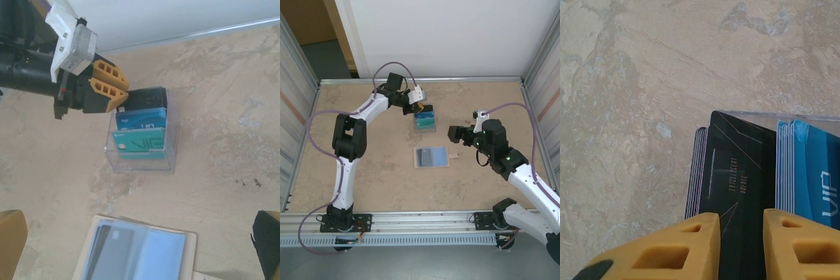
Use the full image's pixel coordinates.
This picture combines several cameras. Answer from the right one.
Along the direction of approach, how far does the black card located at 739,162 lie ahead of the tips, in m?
approximately 0.041 m
